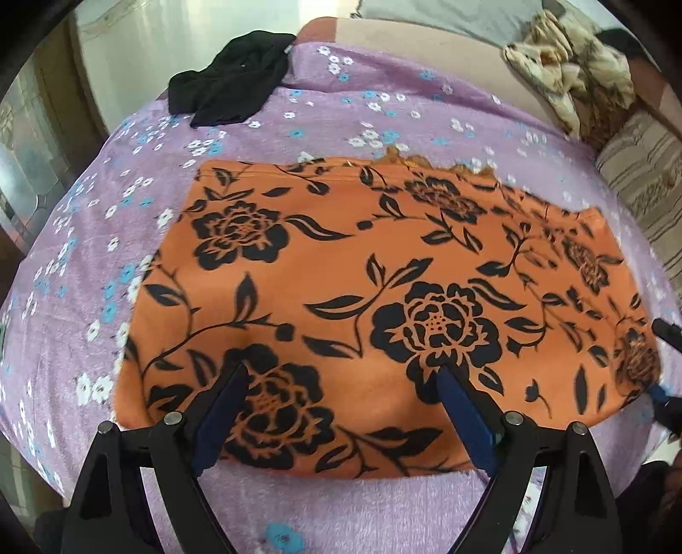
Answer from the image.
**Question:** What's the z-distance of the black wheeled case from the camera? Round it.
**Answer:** Not found.

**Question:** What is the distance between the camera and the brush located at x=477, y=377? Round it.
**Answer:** Not in frame.

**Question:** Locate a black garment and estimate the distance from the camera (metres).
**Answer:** x=230, y=90, 0.35 metres

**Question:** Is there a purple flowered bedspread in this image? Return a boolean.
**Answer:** True

